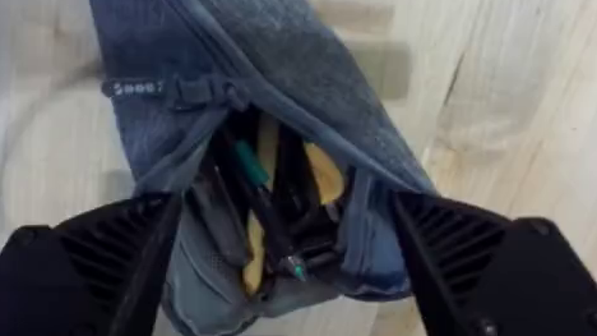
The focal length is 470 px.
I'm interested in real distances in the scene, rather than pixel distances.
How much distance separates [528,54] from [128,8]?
214 mm

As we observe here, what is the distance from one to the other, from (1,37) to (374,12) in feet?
0.622

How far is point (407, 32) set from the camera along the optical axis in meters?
0.254

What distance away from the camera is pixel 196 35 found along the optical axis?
0.633ft

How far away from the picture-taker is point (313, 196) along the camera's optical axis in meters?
0.234

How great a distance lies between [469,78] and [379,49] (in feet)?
0.183

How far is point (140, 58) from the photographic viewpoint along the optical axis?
0.688ft

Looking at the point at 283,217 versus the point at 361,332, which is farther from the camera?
the point at 361,332

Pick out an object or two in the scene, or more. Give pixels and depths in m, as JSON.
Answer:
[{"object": "bag", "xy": [247, 59], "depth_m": 0.197}]

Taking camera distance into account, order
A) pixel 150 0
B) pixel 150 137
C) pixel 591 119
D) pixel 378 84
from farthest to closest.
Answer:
pixel 591 119
pixel 378 84
pixel 150 137
pixel 150 0

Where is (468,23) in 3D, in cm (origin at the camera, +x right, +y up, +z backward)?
(9.2, 7.8, -25.7)

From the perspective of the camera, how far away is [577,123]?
0.932 feet

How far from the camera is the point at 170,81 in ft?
0.674

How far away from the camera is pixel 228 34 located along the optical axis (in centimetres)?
19.3

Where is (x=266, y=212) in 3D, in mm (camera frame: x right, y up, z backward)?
(-16, -22, -228)

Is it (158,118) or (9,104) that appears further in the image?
(9,104)

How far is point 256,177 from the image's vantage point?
0.741 ft

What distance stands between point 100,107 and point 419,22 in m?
0.176
